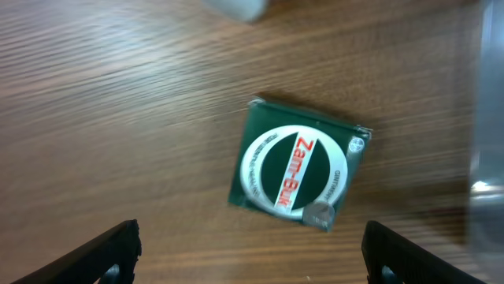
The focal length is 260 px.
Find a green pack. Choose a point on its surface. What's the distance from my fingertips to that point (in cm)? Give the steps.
Where the fingertips would meet: pixel (250, 233), depth ~ 9.5 cm
Green pack: pixel (302, 151), depth ~ 13.2 cm
Ahead = object depth - fingertip depth = 13.2 - 9.5 = 3.7 cm
Right of the fingertips ~ 2.6 cm
Down from the fingertips ~ -2.9 cm
Total distance = sqrt(ahead**2 + right**2 + down**2) = sqrt(3.7**2 + 2.6**2 + (-2.9)**2) = 5.4 cm
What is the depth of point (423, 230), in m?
0.166
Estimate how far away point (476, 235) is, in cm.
16.3
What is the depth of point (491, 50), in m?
0.129
